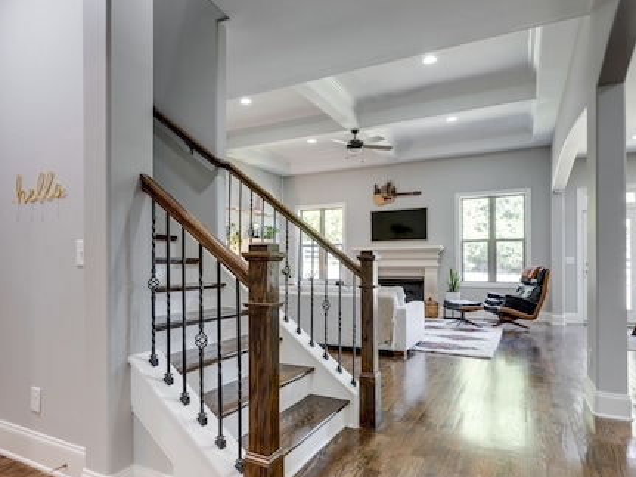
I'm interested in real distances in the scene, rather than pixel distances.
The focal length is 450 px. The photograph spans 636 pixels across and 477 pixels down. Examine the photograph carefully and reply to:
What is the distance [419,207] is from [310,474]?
7218 millimetres

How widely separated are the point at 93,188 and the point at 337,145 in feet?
21.4

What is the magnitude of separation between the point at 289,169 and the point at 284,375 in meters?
7.35

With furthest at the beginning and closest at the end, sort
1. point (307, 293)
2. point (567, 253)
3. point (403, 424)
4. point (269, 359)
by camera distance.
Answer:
point (567, 253), point (307, 293), point (403, 424), point (269, 359)

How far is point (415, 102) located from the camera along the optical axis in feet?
20.2

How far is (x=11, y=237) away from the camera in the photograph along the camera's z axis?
90.5 inches

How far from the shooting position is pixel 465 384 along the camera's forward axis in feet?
12.9

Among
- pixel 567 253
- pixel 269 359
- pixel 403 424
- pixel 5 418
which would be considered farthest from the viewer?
pixel 567 253

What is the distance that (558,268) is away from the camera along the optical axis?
312 inches

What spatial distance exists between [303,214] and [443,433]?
23.9ft

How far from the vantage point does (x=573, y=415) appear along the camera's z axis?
3195 millimetres

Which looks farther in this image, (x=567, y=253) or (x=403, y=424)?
(x=567, y=253)

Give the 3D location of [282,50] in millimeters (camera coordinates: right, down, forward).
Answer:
(-312, -1549, 3867)

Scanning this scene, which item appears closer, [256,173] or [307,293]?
[307,293]

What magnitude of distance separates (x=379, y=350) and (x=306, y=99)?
325 centimetres

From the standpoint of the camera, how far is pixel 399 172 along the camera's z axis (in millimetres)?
9108

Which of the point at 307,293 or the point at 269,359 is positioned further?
the point at 307,293

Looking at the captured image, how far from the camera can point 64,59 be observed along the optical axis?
2182 millimetres

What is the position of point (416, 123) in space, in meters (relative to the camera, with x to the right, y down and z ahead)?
(1.36, -1.61, 6.71)

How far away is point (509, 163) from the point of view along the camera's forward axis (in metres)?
8.37

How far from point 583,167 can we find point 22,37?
812 cm

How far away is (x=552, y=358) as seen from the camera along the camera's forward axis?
16.8ft

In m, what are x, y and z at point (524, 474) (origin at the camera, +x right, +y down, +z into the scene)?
(1.01, 1.17, 2.30)
